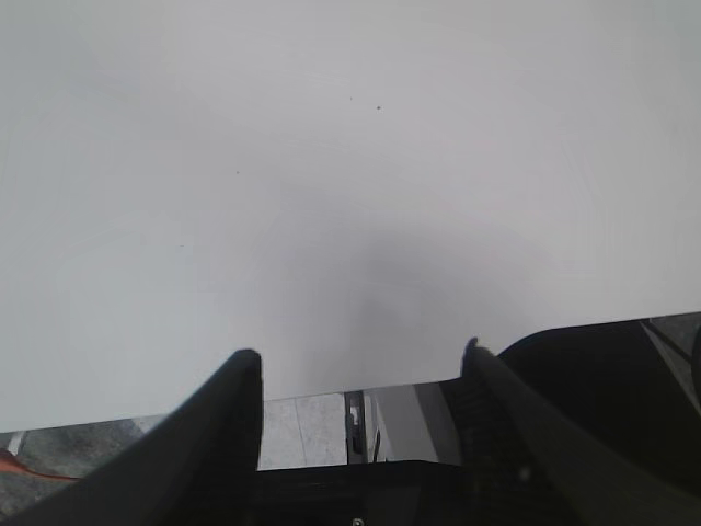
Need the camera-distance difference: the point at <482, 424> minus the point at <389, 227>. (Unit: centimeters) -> approx. -18.9 cm
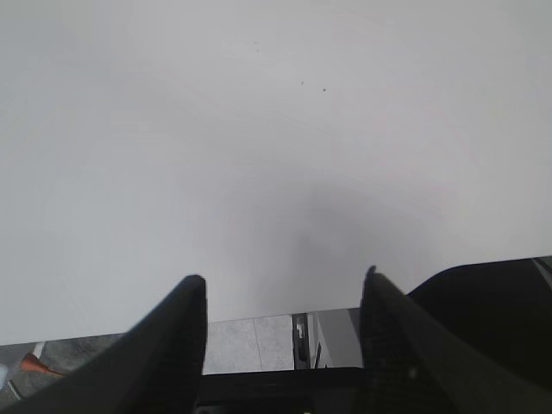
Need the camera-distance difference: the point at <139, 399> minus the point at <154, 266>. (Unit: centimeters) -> approx. -23.5 cm
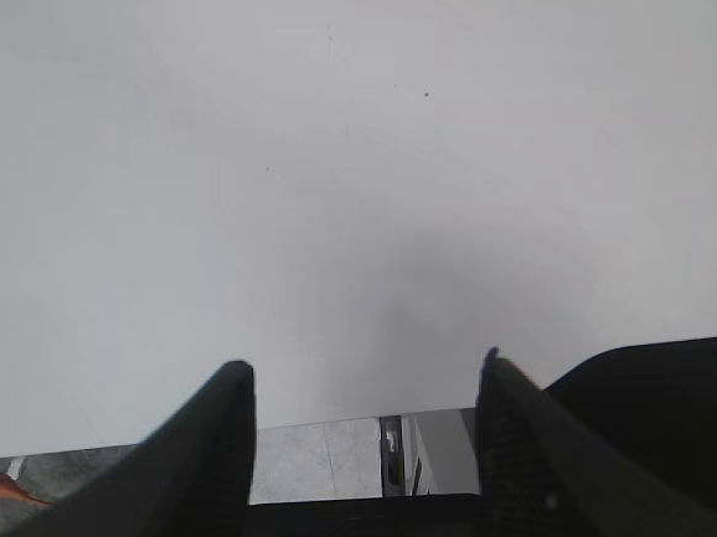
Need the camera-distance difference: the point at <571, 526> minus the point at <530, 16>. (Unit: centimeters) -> approx. -19.0 cm
